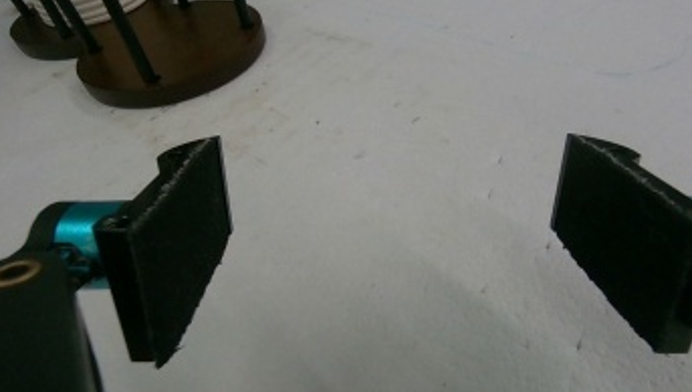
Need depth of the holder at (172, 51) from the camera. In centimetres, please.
24.5 cm.
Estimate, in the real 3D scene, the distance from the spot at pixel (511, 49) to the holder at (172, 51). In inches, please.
7.3 in.
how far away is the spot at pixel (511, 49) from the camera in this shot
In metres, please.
0.224 m.
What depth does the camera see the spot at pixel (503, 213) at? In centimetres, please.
15.3 cm.
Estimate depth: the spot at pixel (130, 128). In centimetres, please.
21.7 cm.
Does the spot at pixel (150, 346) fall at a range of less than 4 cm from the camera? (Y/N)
N.
